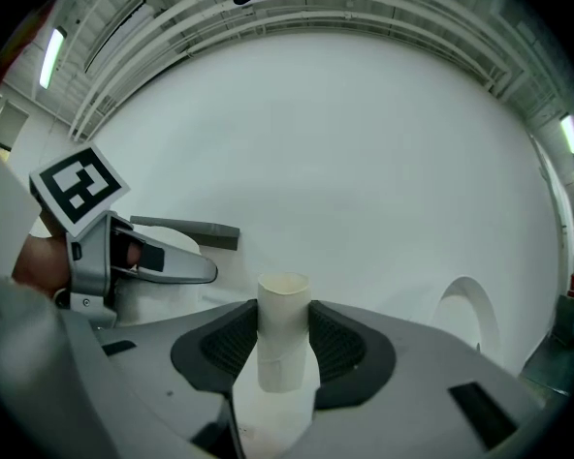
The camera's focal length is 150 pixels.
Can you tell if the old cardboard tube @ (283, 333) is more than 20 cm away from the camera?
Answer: Nope
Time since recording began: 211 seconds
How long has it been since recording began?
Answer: 211 seconds
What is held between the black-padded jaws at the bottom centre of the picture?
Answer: A pale, cream-coloured tube
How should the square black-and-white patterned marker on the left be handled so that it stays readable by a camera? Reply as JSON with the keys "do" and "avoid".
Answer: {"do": "keep it clean, flat and in view", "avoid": "covering, bending or scratching the pattern"}
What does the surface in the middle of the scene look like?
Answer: It is a large, plain white surface.
